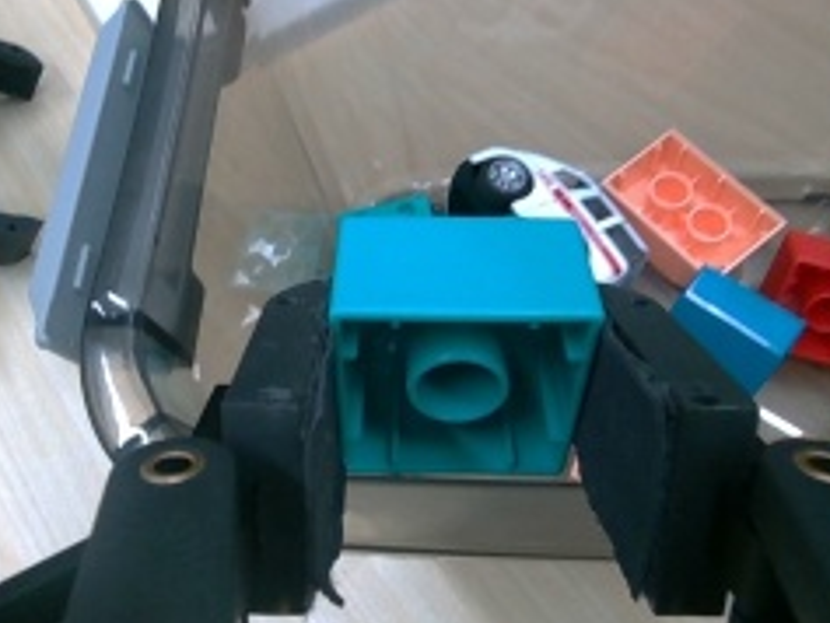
Q1. Knock the orange block seen at (695, 204) into the toy car: which way does the toy car go on camera, left or right? Return JSON.
A1. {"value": "left"}

Q2. Suppose a tracker confused the two and placed the toy car at the orange block seen at (695, 204)'s location. In the image, is its error toward the left or right? Return JSON.
A2. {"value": "right"}

